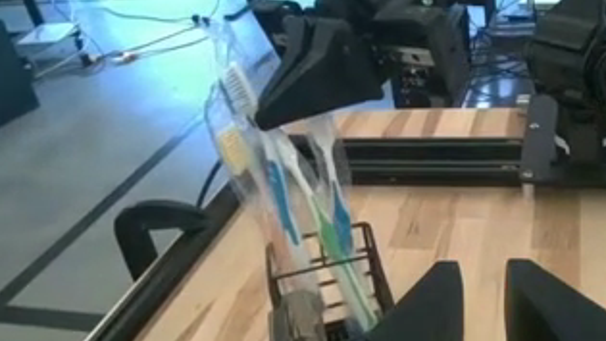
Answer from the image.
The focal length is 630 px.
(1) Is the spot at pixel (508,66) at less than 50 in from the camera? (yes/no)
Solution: no
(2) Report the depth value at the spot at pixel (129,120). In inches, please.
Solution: 128.6
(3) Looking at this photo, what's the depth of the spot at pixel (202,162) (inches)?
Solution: 106.7
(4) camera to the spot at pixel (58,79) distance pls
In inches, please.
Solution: 159.4
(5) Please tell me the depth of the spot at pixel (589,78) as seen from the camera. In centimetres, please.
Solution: 52.7
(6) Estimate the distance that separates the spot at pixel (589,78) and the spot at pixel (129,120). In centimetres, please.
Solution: 294.7
